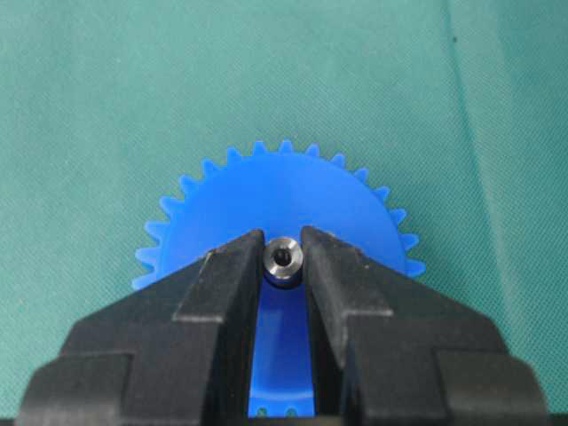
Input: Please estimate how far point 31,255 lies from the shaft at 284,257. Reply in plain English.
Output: It's about 9.6cm.
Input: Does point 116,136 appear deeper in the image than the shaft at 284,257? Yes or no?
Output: Yes
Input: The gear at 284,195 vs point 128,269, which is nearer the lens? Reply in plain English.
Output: I'd say the gear at 284,195.
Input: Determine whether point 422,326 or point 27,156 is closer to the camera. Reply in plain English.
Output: Point 422,326 sits closer.
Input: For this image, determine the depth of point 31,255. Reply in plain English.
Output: Somewhere near 20.4cm.
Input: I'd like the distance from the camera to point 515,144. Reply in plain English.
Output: Estimated at 22.4cm.
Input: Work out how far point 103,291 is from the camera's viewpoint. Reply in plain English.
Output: Roughly 20.3cm.
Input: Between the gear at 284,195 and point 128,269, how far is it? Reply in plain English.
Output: Roughly 6.7cm.
